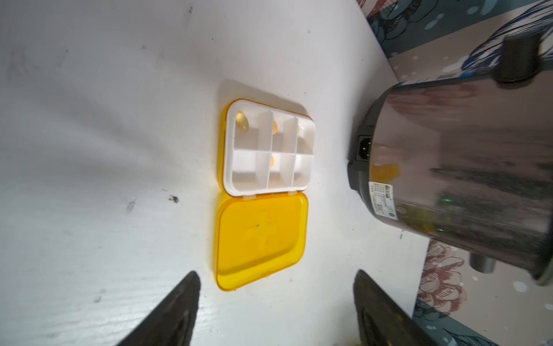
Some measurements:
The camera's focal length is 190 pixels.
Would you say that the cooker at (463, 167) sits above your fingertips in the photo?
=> Yes.
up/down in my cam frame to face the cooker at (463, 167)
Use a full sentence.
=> To point straight at the cooker at (463, 167), the robot's hand shifts in its camera picture up.
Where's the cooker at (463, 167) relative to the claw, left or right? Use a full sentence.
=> In the photo, the cooker at (463, 167) is found to the right of the gripper.
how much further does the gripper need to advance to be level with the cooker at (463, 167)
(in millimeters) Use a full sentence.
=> In the gripper's forward direction, the gap from the tips to the cooker at (463, 167) measures 86 millimetres.
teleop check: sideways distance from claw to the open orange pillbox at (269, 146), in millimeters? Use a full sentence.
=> The lateral shift required before the jaws line up with the open orange pillbox at (269, 146) is 4 millimetres to the left.
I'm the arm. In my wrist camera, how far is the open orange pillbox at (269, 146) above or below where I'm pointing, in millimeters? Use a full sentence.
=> Looking through the wrist camera, the vertical separation between the gripper's forward line and the open orange pillbox at (269, 146) is 34 millimetres up.
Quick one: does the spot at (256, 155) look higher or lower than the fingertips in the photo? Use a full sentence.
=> In the photo, the spot at (256, 155) appears higher than the fingertips.
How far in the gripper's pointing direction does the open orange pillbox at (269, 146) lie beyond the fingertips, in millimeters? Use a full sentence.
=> The axial distance from the jaws to the open orange pillbox at (269, 146) is 82 millimetres.
